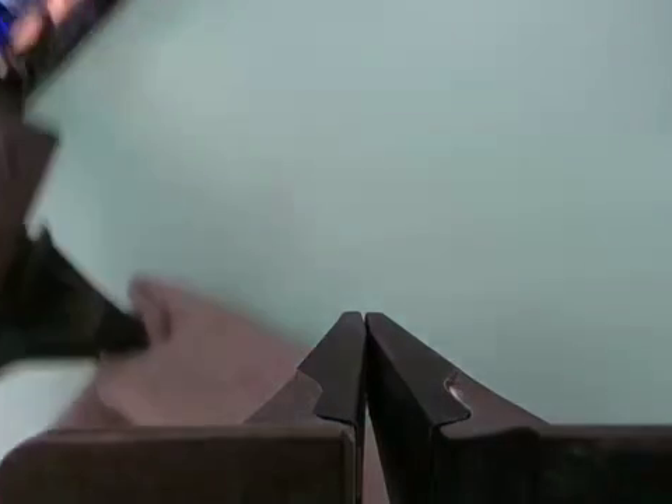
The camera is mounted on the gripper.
From the viewpoint of this photo, the surface at (567, 329) is 18 cm away.
The surface at (322, 255) sits 26 cm from the camera.
Looking through the camera, the surface at (32, 427) is about 31 cm away.
The camera is separated from the surface at (28, 51) by 44 cm.
From the lens, the surface at (465, 276) is about 21 cm away.
The distance between the lens and the surface at (371, 133) is 28 cm.
Straight-line distance, the surface at (32, 427) to the surface at (297, 312): 23 cm.
The surface at (297, 312) sits 25 cm from the camera.
